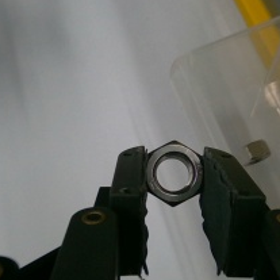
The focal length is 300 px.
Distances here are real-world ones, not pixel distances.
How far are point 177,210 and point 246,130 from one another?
9.3cm

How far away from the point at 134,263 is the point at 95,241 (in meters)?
0.020

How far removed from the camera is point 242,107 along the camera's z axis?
267 millimetres

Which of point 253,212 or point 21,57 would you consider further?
point 21,57

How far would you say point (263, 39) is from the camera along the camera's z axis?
0.614 ft

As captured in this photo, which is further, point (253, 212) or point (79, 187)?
point (79, 187)

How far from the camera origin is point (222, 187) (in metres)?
0.082

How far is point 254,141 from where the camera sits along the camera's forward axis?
0.781ft

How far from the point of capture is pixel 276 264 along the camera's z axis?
60mm

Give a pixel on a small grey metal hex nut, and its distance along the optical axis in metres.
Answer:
(172, 173), 0.258 metres

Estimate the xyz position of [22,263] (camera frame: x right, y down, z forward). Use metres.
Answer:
(-0.102, 0.107, 0.253)

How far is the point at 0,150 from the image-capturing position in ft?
0.957

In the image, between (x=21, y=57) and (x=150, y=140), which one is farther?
(x=21, y=57)

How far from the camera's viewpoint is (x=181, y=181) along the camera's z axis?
0.834 ft

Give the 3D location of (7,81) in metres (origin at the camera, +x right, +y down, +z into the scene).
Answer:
(-0.141, -0.062, 0.317)

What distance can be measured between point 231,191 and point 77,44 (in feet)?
0.931

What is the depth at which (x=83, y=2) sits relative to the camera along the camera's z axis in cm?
33.6

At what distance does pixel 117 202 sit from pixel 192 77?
0.388ft
